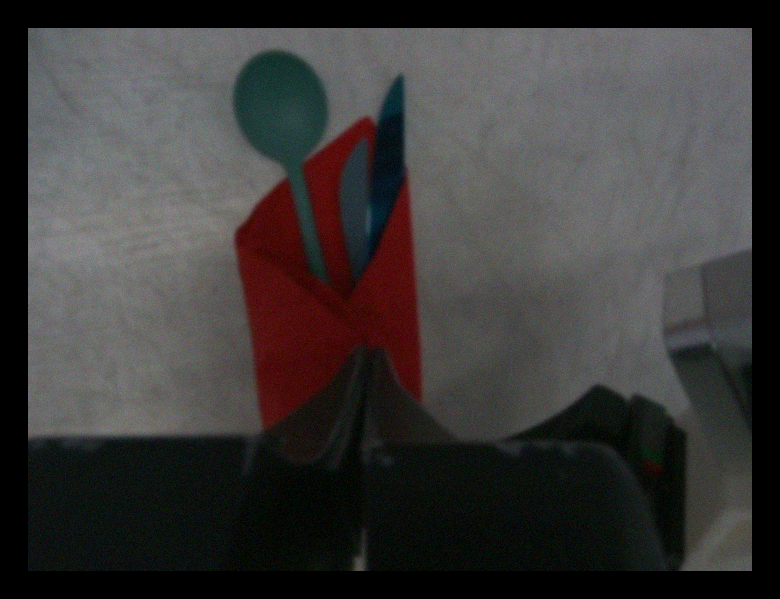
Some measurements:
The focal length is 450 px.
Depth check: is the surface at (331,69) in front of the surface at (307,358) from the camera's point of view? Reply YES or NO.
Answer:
NO
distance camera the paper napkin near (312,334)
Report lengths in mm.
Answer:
It's 177 mm away.
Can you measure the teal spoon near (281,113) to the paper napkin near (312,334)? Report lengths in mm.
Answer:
It's about 104 mm.
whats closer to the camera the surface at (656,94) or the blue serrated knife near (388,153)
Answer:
That's the blue serrated knife near (388,153).
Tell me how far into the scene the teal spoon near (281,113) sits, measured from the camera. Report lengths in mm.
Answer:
Maybe 203 mm.
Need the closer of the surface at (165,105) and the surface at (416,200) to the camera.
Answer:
Should be the surface at (165,105).
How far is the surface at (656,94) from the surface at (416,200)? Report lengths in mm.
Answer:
Estimated: 171 mm.
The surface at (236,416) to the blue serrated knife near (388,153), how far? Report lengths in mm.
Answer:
They're about 152 mm apart.
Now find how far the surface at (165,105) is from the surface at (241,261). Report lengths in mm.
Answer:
Approximately 76 mm.
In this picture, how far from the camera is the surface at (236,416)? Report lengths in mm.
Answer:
It's roughly 220 mm from the lens.
